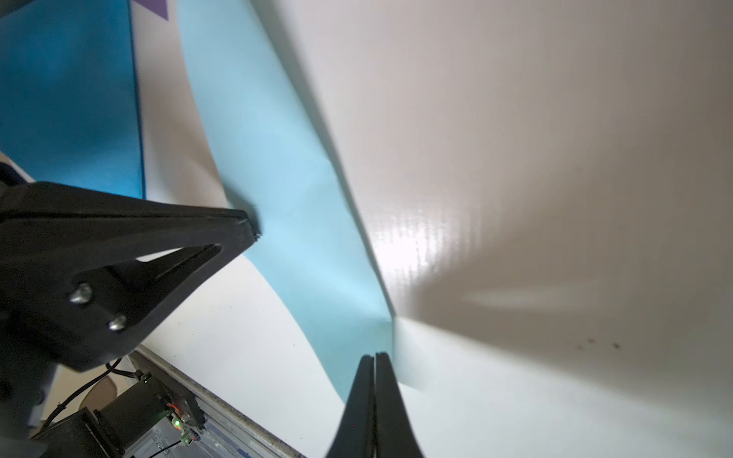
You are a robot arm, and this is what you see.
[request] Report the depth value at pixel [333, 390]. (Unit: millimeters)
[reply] 158 millimeters, roughly.
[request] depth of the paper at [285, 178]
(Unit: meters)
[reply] The camera is 0.104 meters from the paper at [285, 178].
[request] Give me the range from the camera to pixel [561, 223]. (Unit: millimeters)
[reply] The depth is 68 millimeters.
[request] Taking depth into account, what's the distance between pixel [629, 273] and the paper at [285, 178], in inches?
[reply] roughly 4.4 inches
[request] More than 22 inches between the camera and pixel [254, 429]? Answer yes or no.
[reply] no
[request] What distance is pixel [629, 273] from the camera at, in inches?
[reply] Maybe 2.6 inches.
